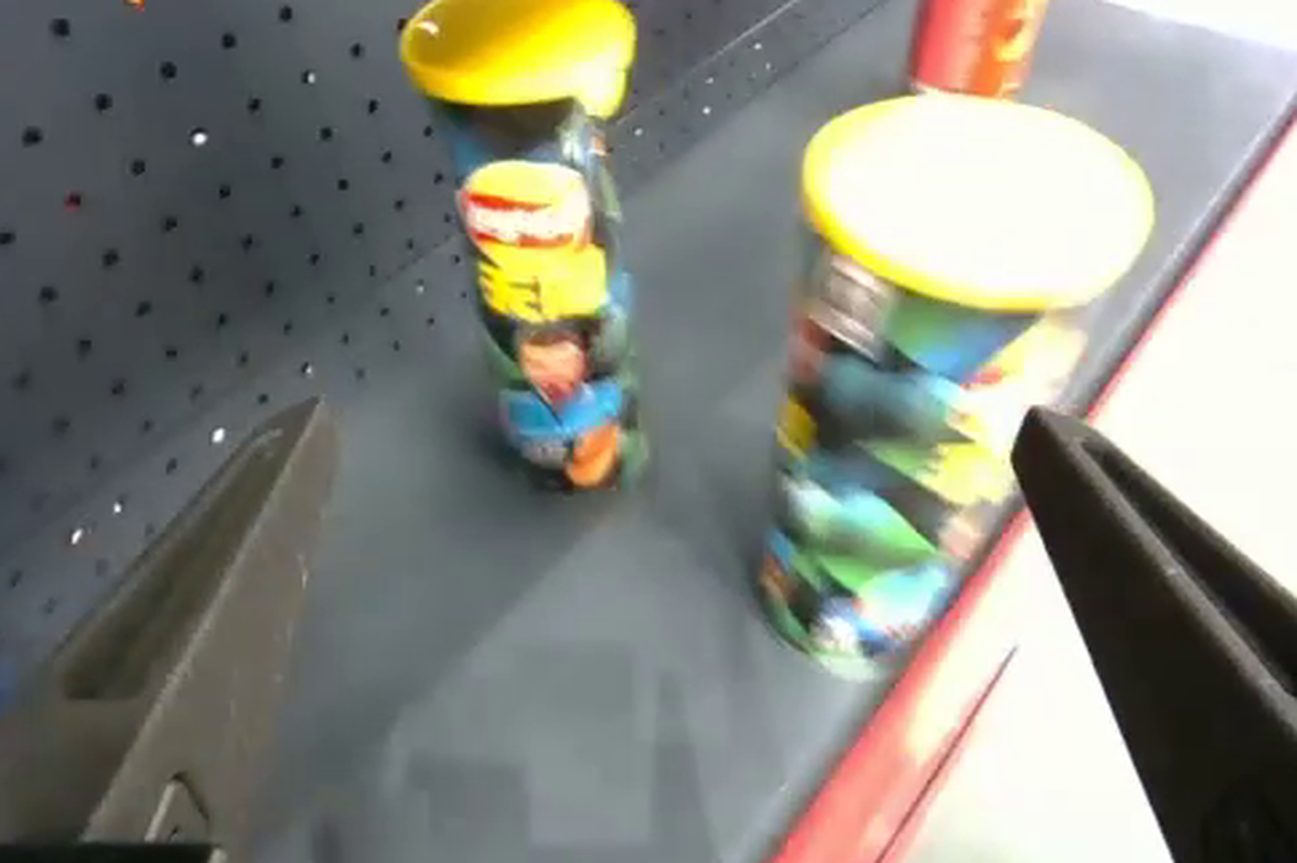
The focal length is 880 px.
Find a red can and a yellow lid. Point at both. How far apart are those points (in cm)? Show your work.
Red can: pixel (976, 54), depth ≈ 49.7 cm
Yellow lid: pixel (971, 191), depth ≈ 20.5 cm
Gap across the image ≈ 20.8 cm
Depth gap = 49.7 − 20.5 = 29.2 cm
Straight-line distance = √(gap across the image² + depth gap²) = √(20.8² + 29.2²) = 35.9 cm
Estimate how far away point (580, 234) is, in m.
0.299
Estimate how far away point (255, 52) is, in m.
0.344
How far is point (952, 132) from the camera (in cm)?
21.9
